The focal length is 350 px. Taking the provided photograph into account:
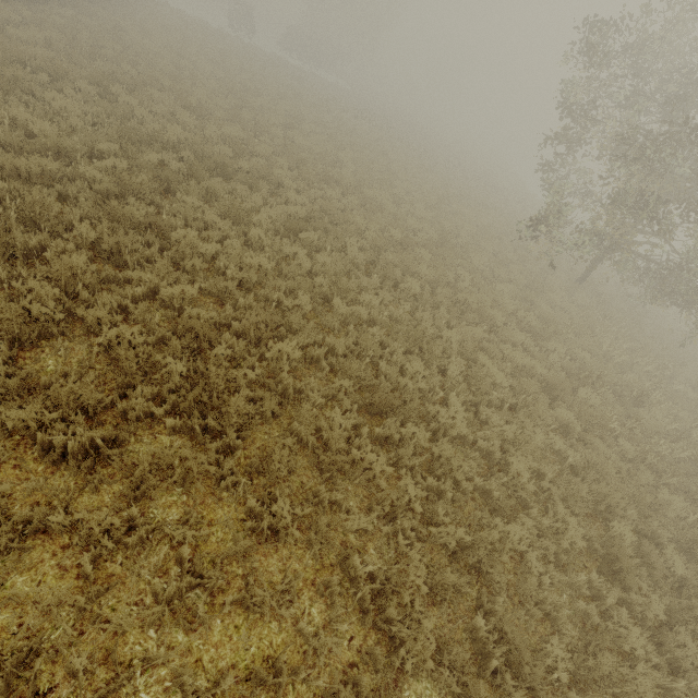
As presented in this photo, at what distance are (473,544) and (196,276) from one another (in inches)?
260

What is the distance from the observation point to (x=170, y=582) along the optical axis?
354 centimetres

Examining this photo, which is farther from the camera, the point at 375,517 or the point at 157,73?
the point at 157,73

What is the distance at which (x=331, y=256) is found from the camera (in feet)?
30.1

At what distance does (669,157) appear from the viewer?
11.1 metres

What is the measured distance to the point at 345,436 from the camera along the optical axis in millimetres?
5391

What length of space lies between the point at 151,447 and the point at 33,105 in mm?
10701

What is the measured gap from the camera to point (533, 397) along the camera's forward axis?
813cm

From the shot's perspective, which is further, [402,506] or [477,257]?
[477,257]

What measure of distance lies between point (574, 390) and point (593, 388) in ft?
2.27

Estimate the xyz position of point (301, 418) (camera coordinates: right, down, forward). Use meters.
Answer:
(-0.70, 1.02, 5.15)

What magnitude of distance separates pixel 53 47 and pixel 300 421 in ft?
53.7

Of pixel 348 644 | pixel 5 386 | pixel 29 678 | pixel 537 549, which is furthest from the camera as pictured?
pixel 537 549

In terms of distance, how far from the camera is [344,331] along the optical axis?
770cm

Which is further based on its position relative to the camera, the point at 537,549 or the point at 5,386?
the point at 537,549

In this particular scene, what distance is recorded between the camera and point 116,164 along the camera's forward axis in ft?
25.4

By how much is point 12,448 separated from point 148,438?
50.9 inches

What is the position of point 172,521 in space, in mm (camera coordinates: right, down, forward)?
(-1790, 1757, 3547)

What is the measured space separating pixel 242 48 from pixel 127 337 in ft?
113

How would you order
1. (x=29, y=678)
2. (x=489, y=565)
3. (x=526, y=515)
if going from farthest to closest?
1. (x=526, y=515)
2. (x=489, y=565)
3. (x=29, y=678)

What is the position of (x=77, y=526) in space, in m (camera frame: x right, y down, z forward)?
(-2.54, 1.66, 3.27)

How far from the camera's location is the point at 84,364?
4.76m
